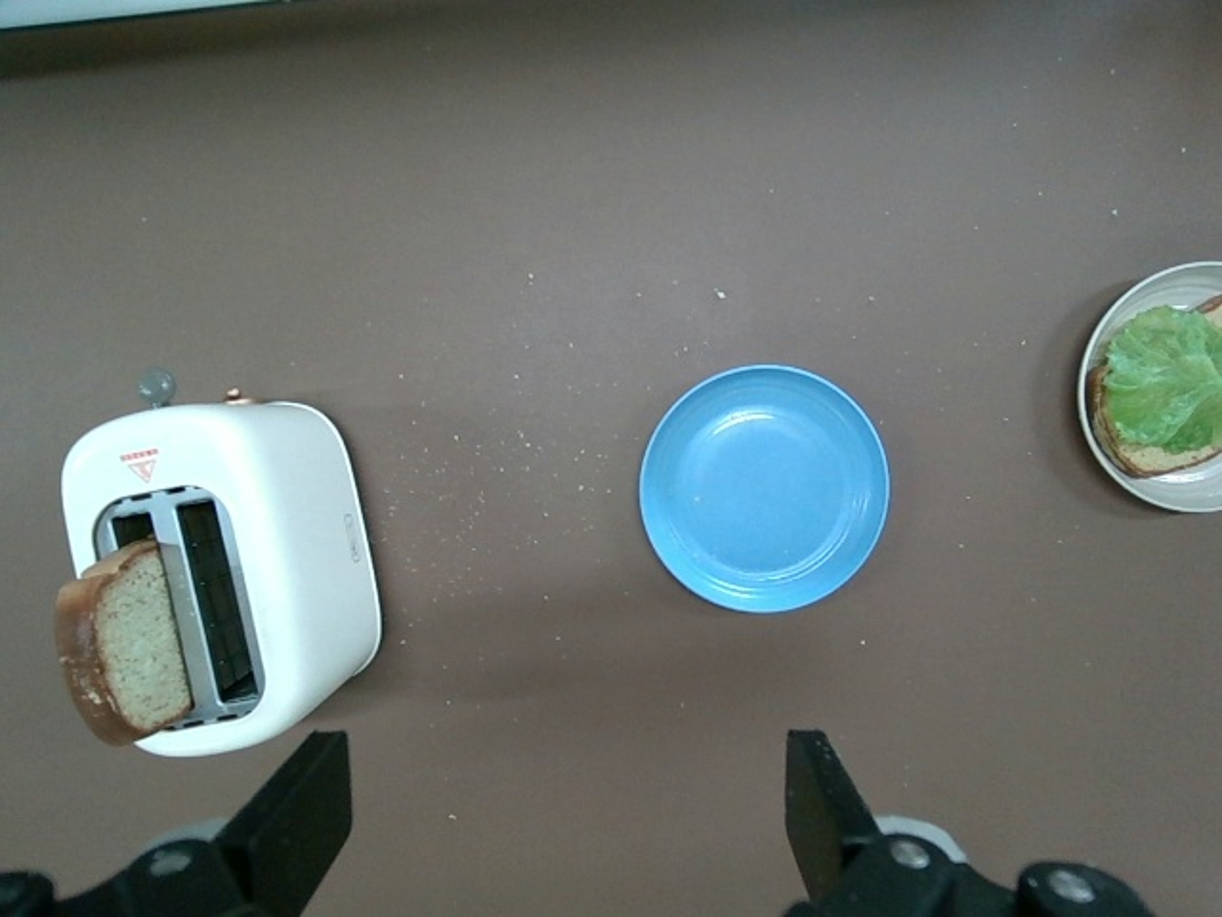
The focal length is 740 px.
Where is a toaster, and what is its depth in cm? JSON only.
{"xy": [239, 486], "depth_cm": 45.3}
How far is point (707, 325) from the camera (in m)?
0.603
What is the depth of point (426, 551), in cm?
61.8
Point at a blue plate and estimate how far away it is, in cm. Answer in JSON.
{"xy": [766, 482], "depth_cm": 60.2}
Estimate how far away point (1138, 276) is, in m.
0.597
